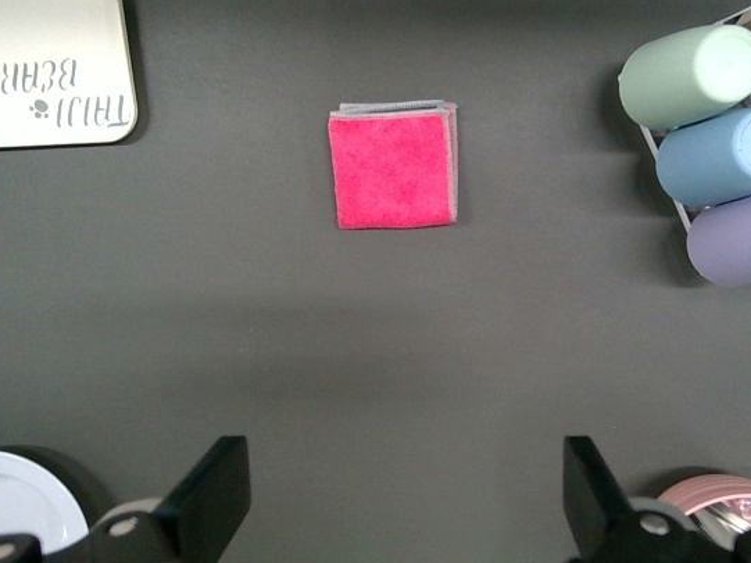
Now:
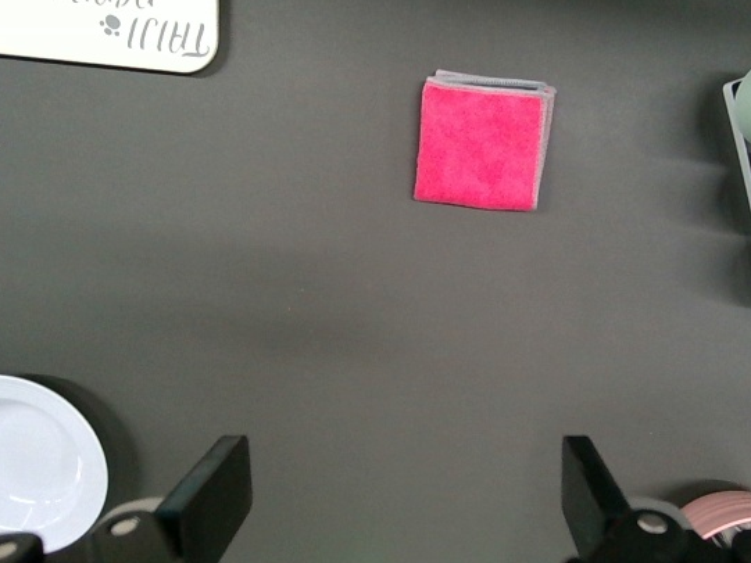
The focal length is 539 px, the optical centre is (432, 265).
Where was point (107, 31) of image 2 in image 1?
[37, 114]
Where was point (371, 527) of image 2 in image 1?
[353, 557]
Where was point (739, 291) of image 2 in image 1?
[674, 273]
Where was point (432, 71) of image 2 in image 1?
[336, 106]
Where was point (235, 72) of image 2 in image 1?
[157, 135]
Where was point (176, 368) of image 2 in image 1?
[144, 421]
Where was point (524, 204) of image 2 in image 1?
[443, 218]
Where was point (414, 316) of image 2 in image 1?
[359, 341]
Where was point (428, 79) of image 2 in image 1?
[331, 114]
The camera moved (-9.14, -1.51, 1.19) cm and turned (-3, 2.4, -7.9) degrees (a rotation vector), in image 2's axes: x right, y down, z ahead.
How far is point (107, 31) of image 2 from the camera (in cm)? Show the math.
In image 1: (37, 114)
Lens distortion: small
With the camera's turn undone = (37, 114) rotated by (3, -2.4, 7.9) degrees = (21, 20)
Shift in x = 21 - 107 = -86 px
Pixels from centre = 21 - 432 = -411 px
Depth = (focal length * move right - pixels from centre * move ahead) / shift = (539 * (-9.14) - (-411) * 1.19) / (-86) = (-4926.46 - (-489.09)) / (-86) = -4437.37 / (-86) = 51.6 cm
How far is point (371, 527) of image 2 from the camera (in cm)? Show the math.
In image 1: (353, 557)
Lens distortion: small
With the camera's turn undone = (353, 557) rotated by (3, -2.4, 7.9) degrees = (295, 509)
Shift in x = 295 - 371 = -76 px
Pixels from centre = 295 - 432 = -137 px
Depth = (focal length * move right - pixels from centre * move ahead) / shift = (539 * (-9.14) - (-137) * 1.19) / (-76) = (-4926.46 - (-163.03)) / (-76) = -4763.43 / (-76) = 62.7 cm
